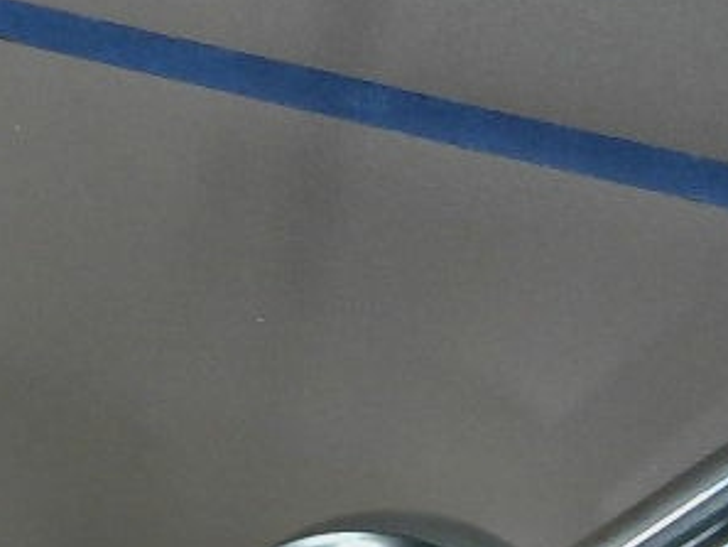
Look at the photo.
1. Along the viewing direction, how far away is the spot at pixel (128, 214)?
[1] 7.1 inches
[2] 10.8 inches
2
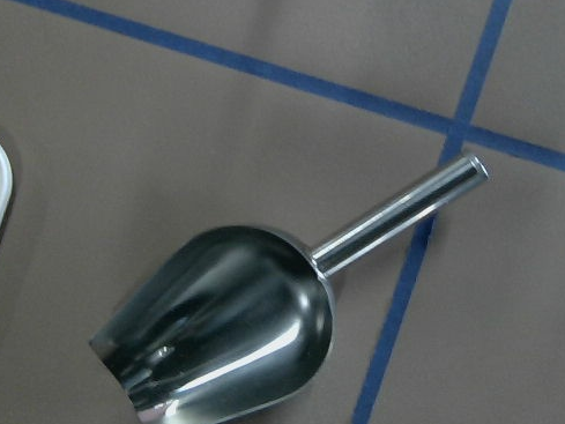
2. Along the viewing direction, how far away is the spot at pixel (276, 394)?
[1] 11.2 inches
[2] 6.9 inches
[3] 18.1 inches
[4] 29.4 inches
1
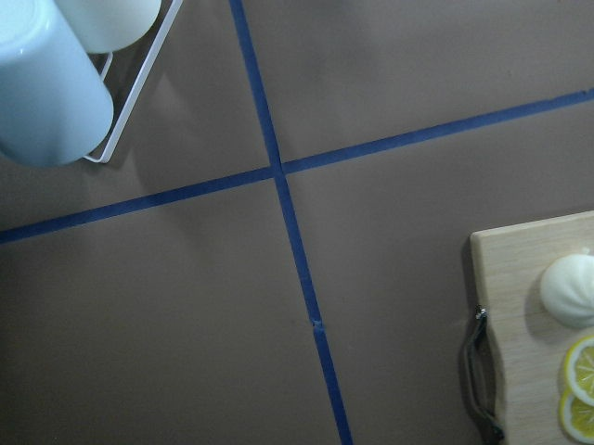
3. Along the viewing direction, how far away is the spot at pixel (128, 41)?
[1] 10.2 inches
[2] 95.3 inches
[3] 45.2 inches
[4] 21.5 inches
1
